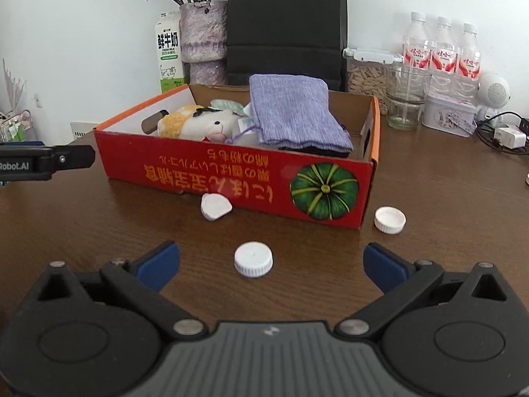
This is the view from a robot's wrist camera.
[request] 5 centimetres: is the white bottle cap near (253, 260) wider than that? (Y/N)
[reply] N
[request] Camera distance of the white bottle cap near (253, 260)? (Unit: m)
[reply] About 0.211 metres
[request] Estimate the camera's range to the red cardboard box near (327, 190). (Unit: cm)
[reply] About 23.7 centimetres
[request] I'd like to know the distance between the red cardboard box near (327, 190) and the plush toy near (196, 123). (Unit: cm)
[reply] About 19.9 centimetres
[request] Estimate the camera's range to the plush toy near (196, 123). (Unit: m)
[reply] About 0.349 metres
